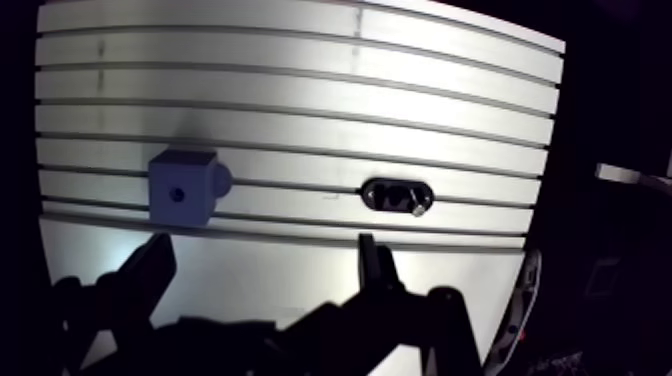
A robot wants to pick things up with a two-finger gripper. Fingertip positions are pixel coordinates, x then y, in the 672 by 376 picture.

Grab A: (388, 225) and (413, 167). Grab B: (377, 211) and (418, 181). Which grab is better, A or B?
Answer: A

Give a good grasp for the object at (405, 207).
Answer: [[391, 217], [404, 175]]

